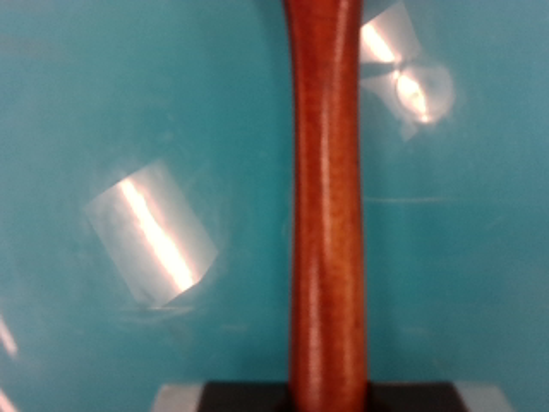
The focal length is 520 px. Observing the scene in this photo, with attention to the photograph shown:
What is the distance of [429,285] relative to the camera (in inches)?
3.08

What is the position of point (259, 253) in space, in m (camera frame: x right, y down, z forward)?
(-0.004, 0.008, 0.082)

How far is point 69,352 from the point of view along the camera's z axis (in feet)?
0.263

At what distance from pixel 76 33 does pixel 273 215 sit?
0.042 metres

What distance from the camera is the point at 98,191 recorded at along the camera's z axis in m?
0.082

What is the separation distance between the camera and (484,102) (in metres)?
0.081

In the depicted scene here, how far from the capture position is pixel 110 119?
0.082 meters

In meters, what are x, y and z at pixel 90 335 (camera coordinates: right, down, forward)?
(-0.029, 0.020, 0.080)

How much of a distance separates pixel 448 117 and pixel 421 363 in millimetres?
37

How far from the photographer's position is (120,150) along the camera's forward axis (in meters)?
0.082

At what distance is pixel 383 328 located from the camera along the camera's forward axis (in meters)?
0.079

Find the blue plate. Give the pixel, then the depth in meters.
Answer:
[120,103], 0.082 meters

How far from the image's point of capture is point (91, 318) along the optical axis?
8.1 centimetres

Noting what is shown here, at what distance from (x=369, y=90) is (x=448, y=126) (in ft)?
0.044

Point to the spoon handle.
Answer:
(326, 206)
